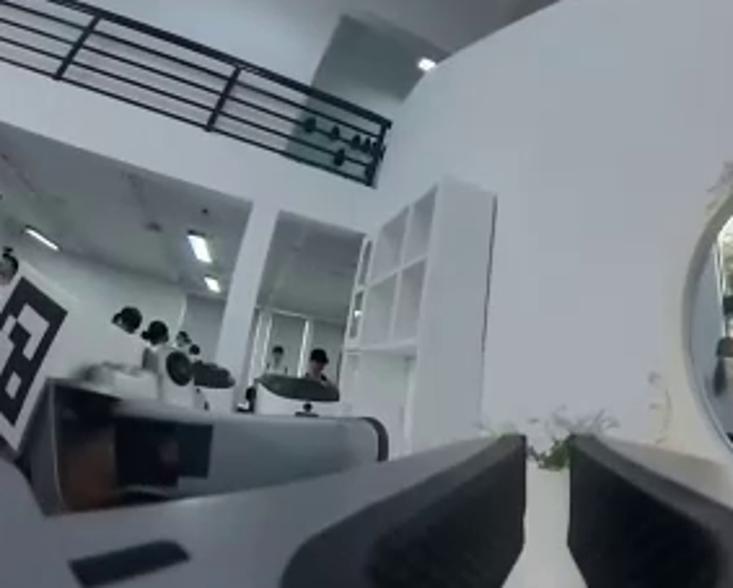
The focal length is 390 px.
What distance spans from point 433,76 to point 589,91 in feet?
7.67

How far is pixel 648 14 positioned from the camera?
789mm

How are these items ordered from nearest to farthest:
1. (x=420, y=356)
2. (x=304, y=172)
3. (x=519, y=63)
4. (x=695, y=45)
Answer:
1. (x=695, y=45)
2. (x=420, y=356)
3. (x=519, y=63)
4. (x=304, y=172)

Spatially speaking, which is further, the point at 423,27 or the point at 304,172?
the point at 423,27

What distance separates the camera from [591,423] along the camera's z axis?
1.855ft

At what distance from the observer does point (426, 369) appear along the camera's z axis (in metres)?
1.30

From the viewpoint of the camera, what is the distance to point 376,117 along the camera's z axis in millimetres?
4080

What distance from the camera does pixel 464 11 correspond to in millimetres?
4269

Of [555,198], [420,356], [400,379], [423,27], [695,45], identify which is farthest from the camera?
[423,27]

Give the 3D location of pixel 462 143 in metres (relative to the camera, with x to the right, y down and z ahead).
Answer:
(0.474, -0.813, 1.986)

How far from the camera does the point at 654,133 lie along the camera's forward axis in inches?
28.34

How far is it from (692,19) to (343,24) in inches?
186.53

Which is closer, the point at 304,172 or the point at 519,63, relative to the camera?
the point at 519,63

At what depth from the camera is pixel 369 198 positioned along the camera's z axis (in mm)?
3694

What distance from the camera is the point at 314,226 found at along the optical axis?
368.6 cm

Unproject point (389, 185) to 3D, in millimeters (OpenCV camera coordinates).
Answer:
(162, -901, 3279)

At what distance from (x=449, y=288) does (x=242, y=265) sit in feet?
7.67

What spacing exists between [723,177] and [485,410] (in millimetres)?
1031

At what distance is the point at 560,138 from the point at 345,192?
2.70 meters

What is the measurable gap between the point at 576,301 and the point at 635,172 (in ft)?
1.24

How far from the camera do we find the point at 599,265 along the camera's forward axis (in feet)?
2.77

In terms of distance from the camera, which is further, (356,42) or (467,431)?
(356,42)

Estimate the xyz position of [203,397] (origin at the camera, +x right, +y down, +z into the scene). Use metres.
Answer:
(-0.955, 0.586, 2.392)
